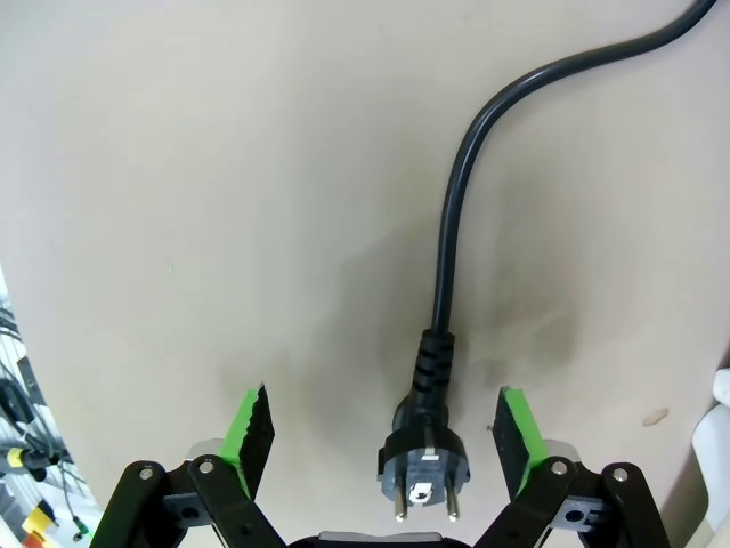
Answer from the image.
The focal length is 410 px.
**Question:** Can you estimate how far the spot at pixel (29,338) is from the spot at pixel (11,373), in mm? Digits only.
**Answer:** 343

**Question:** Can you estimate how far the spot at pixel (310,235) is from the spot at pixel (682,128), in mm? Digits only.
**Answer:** 156

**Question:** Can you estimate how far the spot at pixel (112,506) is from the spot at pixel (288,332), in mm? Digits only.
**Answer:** 102

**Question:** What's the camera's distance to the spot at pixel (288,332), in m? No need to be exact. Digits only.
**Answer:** 0.17

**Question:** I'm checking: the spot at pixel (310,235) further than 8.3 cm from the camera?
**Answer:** Yes.

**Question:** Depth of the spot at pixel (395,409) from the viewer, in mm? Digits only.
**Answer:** 174

